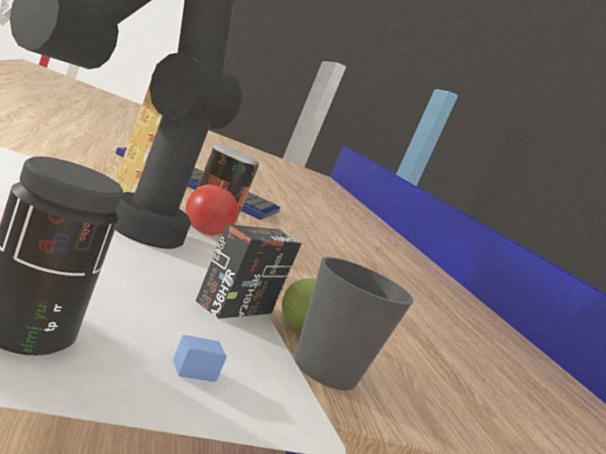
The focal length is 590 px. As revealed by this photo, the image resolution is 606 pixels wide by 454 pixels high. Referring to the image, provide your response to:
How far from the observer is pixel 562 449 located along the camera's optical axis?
603mm

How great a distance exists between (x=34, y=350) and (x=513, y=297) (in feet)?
2.903

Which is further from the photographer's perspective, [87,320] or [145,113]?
[145,113]

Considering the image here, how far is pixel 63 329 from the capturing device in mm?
383

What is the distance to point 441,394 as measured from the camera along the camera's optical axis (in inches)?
24.02

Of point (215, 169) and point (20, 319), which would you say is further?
point (215, 169)

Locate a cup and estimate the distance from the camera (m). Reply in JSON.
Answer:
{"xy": [348, 322], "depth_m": 0.498}

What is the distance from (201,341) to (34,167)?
6.87 inches

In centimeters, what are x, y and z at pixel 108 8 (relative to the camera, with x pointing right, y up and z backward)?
(-20.1, 22.6, -60.6)

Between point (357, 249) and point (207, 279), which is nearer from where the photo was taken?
point (207, 279)

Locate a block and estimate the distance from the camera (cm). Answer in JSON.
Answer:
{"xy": [199, 358], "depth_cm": 43.3}

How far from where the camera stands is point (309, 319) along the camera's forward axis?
0.524 meters

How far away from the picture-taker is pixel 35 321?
0.368 meters

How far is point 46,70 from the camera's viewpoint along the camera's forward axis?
1845 millimetres

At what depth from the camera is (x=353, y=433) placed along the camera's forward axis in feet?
1.528

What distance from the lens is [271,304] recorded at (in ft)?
2.037

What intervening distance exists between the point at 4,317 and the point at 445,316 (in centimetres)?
69.6

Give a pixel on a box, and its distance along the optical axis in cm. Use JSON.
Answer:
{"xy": [247, 271], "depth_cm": 56.1}

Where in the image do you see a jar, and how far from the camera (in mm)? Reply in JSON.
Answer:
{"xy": [46, 257], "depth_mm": 357}

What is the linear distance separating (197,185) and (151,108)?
261 mm

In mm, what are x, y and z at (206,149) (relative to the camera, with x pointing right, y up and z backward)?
(-261, 210, -1606)
